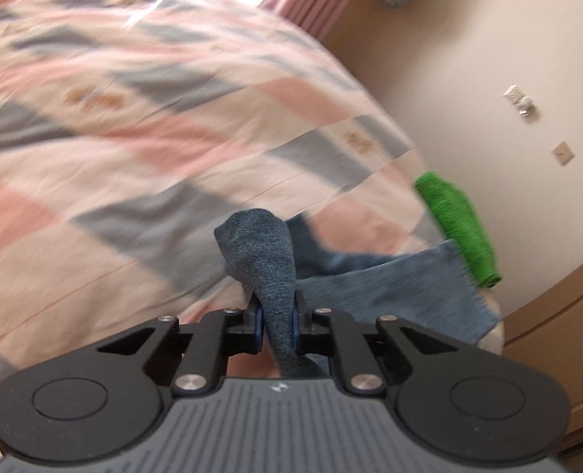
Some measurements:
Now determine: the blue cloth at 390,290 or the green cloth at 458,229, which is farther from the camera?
The green cloth
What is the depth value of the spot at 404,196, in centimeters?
56.4 centimeters
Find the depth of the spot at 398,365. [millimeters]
74 millimeters
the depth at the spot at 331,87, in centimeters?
64.9 centimeters
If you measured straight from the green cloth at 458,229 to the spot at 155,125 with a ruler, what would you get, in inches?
23.2 inches
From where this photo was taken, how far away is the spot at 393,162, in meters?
0.656 meters
